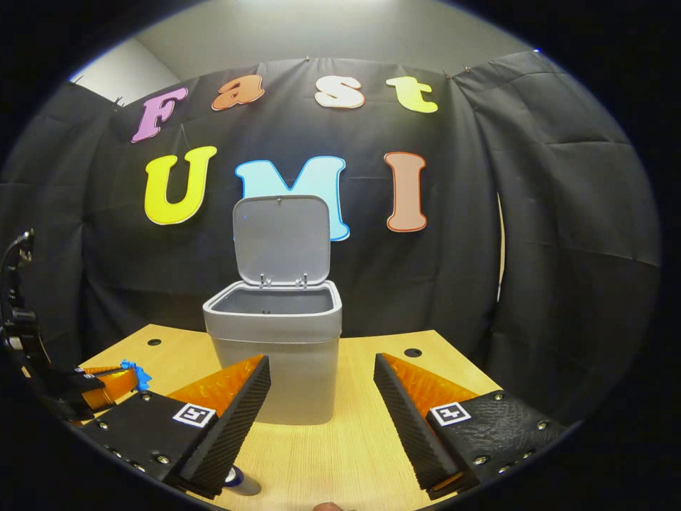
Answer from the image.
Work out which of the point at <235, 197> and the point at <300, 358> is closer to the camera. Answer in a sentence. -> Between the point at <235, 197> and the point at <300, 358>, the one that comes first in depth is the point at <300, 358>.
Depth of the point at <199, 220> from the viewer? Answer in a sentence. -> The distance between the camera and the point at <199, 220> comes out to 60.8 cm.
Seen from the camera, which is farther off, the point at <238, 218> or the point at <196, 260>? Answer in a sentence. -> For the point at <238, 218> versus the point at <196, 260>, the deeper object is the point at <196, 260>.
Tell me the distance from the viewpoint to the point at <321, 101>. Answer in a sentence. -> The camera depth at the point at <321, 101> is 61.8 cm.
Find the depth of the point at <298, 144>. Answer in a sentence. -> In this image, the depth of the point at <298, 144> is roughly 62.0 cm.
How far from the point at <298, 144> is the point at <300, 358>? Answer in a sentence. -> Measured point to point, the point at <300, 358> and the point at <298, 144> are 65.6 cm apart.
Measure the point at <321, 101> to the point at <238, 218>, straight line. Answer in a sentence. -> The Euclidean distance from the point at <321, 101> to the point at <238, 218> measures 59.5 cm.
